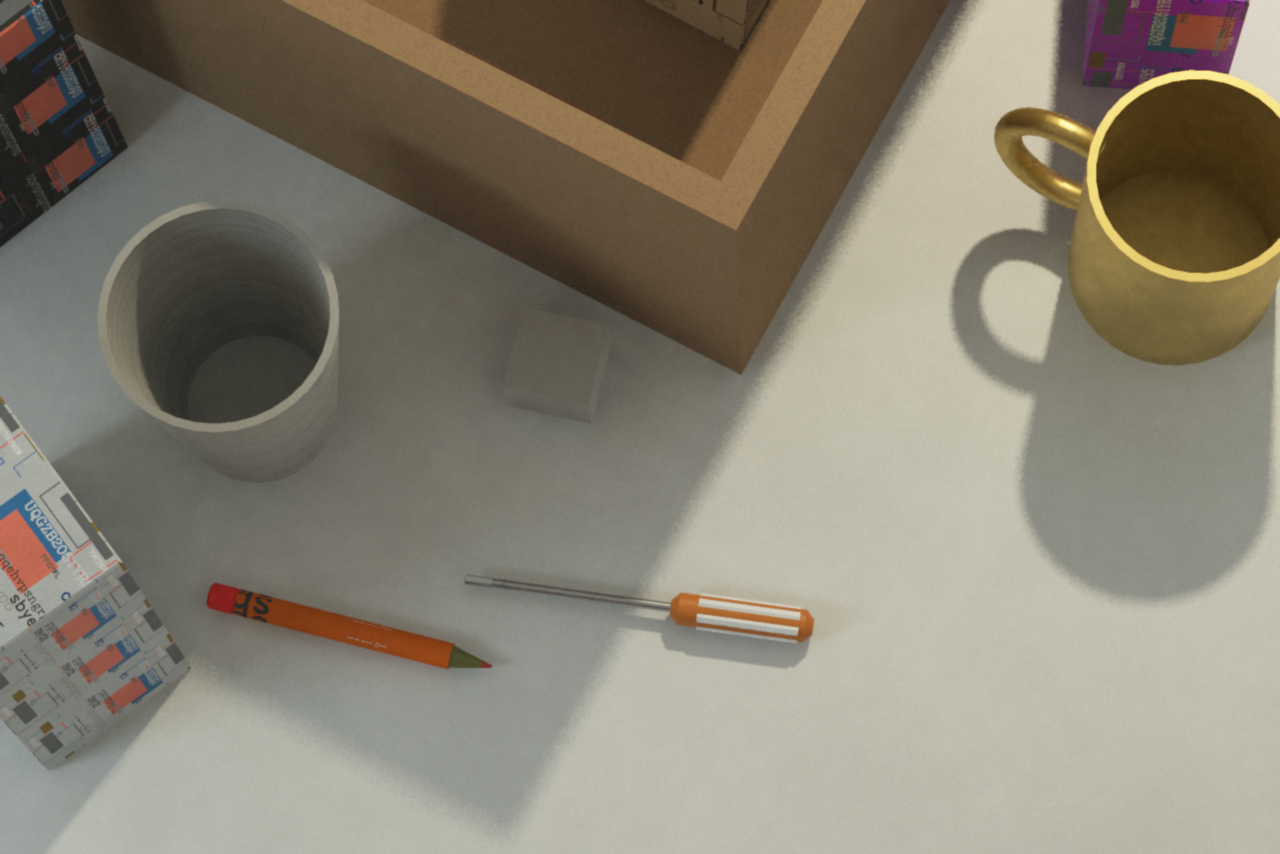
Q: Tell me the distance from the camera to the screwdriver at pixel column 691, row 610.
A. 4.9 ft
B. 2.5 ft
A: A. 4.9 ft
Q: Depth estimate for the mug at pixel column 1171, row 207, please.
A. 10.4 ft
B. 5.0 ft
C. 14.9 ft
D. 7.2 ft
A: B. 5.0 ft
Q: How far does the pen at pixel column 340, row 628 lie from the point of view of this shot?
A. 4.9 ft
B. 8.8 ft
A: A. 4.9 ft
